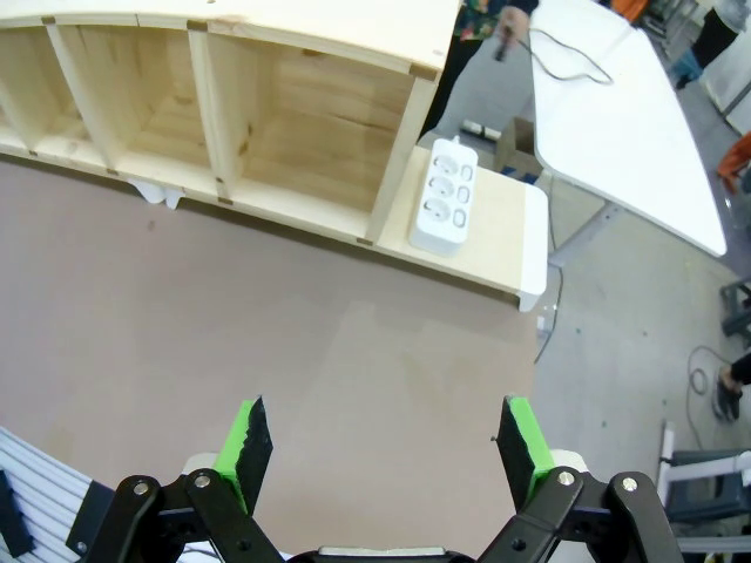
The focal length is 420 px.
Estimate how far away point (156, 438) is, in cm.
45.0
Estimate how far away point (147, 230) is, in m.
0.550
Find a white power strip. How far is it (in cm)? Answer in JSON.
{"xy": [441, 217], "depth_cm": 53.5}
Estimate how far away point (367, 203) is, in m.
0.552
